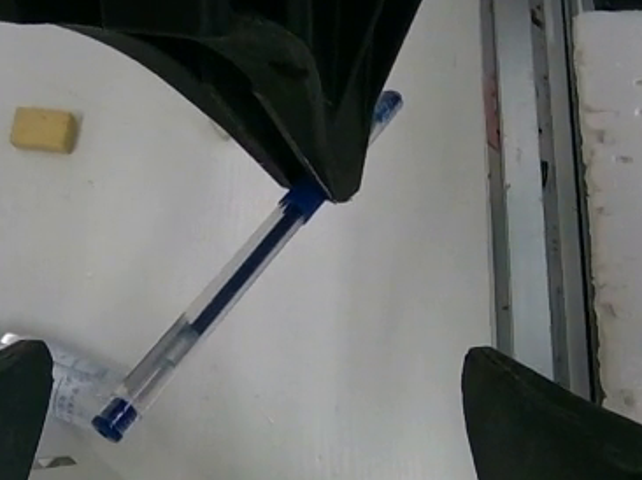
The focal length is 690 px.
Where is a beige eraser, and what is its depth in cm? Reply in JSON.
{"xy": [48, 130], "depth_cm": 38.2}
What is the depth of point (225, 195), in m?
0.38
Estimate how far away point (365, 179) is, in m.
0.37
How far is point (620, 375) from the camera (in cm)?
34.2
